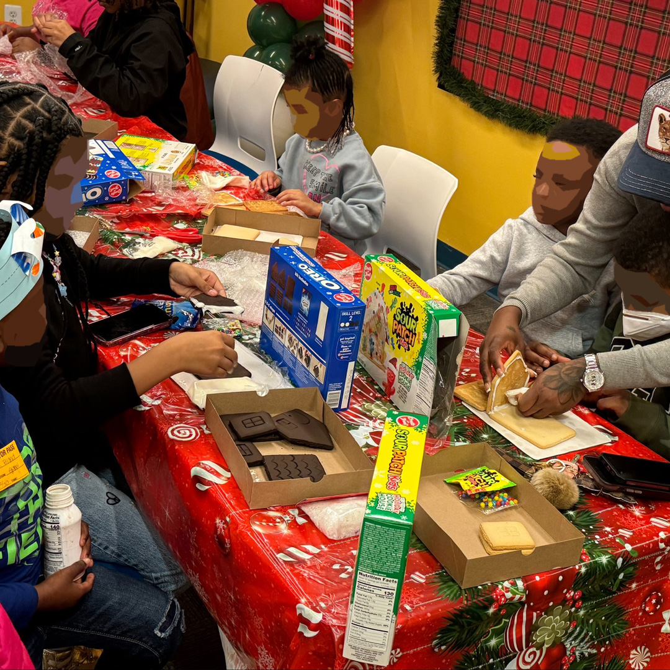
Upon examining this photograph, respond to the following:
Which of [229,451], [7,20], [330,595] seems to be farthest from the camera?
[7,20]

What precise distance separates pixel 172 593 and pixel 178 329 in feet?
1.94

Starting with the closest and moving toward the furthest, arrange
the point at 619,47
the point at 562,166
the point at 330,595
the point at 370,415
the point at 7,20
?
the point at 330,595
the point at 370,415
the point at 562,166
the point at 619,47
the point at 7,20

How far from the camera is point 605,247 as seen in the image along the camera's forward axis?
195 cm

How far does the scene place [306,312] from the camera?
1.48 m

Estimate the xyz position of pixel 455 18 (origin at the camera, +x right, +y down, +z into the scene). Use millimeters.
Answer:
(696, -1828, 4219)

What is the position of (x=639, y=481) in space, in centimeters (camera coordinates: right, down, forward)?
(57, 27, 136)

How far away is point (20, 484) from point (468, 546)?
727mm

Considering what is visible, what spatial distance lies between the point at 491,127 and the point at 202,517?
136 inches

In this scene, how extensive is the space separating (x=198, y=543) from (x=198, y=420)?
0.78 feet

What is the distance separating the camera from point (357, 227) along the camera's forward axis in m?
2.61

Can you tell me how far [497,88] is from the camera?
411cm

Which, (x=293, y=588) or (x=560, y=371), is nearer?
(x=293, y=588)

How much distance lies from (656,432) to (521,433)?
353 mm

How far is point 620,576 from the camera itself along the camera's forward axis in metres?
1.23

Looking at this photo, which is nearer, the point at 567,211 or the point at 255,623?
the point at 255,623

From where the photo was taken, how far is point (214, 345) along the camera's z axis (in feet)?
4.83

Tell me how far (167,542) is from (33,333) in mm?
501

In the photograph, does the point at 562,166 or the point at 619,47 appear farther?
the point at 619,47

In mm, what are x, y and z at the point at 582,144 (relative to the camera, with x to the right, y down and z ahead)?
(696, -537, 2059)

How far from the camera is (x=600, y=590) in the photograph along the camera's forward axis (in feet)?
3.98

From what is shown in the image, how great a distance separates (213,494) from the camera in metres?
1.24

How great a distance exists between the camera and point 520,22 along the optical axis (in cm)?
392
